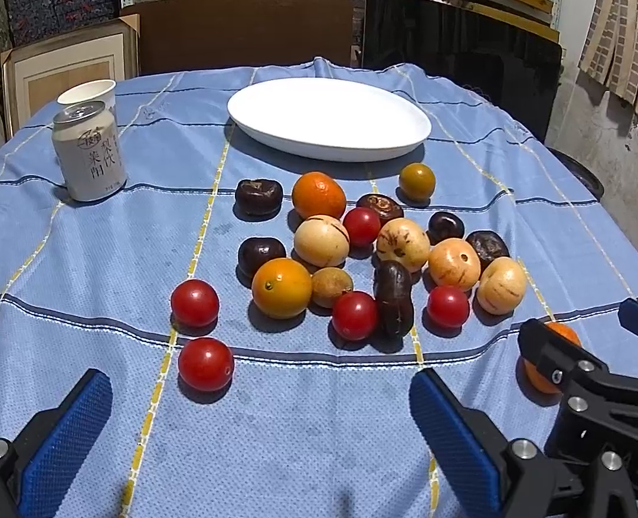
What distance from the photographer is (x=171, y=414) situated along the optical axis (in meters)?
0.17

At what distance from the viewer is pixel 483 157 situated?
444 millimetres

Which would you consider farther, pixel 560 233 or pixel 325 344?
pixel 560 233

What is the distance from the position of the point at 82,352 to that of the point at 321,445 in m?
0.16

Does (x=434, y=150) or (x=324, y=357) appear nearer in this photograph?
(x=324, y=357)

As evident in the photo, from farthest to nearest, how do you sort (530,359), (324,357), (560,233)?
(560,233)
(324,357)
(530,359)

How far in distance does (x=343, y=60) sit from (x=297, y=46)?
0.19m

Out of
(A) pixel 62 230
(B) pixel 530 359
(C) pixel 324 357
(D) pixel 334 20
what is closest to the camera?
(B) pixel 530 359

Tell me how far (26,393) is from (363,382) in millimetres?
210

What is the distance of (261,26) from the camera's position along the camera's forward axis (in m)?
1.17

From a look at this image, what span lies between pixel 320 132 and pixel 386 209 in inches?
7.35

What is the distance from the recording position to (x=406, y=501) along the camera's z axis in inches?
6.02

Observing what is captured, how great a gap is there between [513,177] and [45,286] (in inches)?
20.57

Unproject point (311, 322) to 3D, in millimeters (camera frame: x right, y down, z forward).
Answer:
(-5, 41, 235)

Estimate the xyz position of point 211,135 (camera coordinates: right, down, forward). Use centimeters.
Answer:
(-12.9, -15.5, 41.7)

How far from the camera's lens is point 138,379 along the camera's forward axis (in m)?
0.18

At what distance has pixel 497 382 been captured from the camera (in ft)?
0.70

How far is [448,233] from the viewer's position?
296 mm

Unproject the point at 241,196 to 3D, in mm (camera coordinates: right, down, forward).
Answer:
(-64, -52, 294)

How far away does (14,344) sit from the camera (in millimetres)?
179

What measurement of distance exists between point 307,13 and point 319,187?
4.099 feet

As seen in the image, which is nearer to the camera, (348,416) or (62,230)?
(348,416)

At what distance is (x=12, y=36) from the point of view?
947mm
